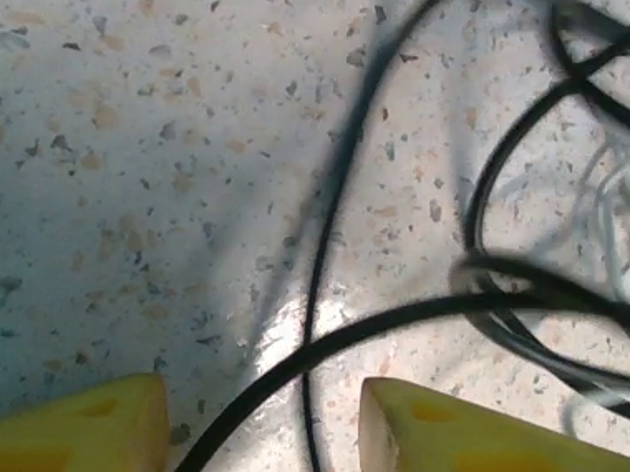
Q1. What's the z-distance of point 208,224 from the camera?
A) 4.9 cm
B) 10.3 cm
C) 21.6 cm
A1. B)

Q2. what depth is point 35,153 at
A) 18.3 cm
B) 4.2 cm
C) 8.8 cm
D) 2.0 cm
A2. C)

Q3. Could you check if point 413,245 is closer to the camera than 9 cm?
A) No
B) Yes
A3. A)

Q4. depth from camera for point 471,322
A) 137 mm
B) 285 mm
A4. A)

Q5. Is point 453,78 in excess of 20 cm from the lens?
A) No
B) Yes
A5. A)

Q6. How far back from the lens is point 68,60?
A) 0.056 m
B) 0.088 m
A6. B)

